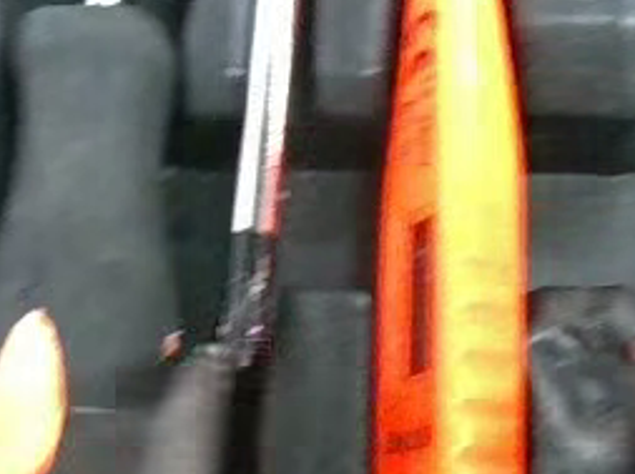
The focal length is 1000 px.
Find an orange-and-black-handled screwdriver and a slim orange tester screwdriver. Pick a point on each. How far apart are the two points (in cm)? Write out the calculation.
Orange-and-black-handled screwdriver: pixel (71, 329), depth ≈ 10.4 cm
Slim orange tester screwdriver: pixel (450, 302), depth ≈ 10.3 cm
Difference across the image ≈ 3.9 cm
Depth difference = 10.4 − 10.3 = 0.1 cm
Total distance = √(difference across the image² + depth difference²) = √(3.9² + 0.1²) = 3.9 cm
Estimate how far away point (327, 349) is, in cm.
11.1
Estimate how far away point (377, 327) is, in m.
0.113
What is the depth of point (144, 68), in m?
0.116
